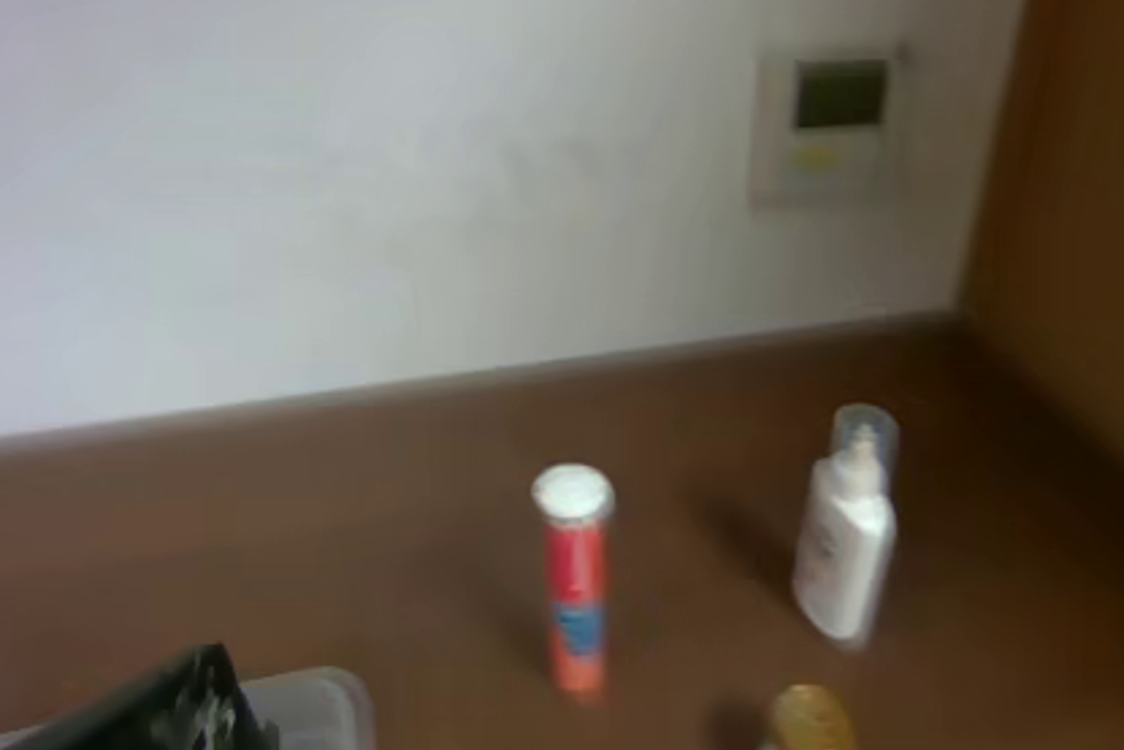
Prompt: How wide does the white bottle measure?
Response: 5 cm

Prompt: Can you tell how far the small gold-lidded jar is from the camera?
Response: 40 cm

